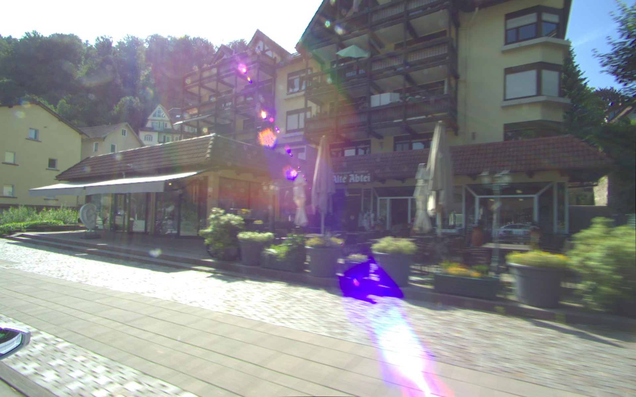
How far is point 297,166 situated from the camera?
18.4m

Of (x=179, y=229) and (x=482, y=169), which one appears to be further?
(x=179, y=229)

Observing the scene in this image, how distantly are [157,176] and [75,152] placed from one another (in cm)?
4136

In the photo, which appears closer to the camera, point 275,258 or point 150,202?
point 275,258

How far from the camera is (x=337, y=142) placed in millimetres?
21019

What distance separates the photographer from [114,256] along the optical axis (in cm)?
1072

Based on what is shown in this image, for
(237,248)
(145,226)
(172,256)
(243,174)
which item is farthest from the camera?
(145,226)

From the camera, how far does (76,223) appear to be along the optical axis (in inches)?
826

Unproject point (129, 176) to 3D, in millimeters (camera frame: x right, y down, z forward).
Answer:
(-9195, -1297, 15833)

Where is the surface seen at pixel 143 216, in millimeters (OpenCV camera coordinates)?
(-10871, 686, 20204)

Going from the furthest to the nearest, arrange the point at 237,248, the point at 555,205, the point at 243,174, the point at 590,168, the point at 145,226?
the point at 145,226, the point at 243,174, the point at 555,205, the point at 590,168, the point at 237,248

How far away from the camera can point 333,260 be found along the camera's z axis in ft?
22.3

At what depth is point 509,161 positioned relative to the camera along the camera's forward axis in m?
13.2

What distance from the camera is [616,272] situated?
417 centimetres

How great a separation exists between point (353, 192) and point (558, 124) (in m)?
10.9

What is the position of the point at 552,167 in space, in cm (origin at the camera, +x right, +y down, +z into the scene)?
(867, -132, 1208)

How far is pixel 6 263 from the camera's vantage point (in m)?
9.35

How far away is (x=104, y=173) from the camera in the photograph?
16.5m

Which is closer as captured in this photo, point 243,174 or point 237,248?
point 237,248

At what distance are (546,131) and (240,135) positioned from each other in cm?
1896

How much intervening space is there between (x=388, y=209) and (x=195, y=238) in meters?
9.25

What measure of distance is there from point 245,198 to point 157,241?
4.56 metres

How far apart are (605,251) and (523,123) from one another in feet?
44.7
